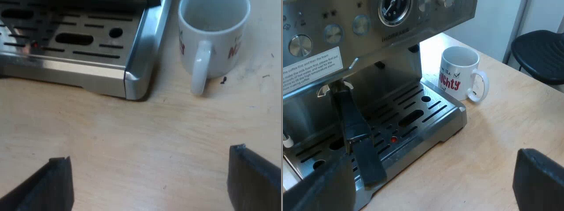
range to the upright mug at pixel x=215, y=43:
31 cm
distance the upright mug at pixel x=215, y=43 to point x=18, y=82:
30 cm
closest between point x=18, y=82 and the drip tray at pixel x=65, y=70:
the drip tray at pixel x=65, y=70
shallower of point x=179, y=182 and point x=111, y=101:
point x=179, y=182
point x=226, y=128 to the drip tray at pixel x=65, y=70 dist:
22 cm
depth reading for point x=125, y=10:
38 cm
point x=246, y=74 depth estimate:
38 cm
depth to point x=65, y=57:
36 cm
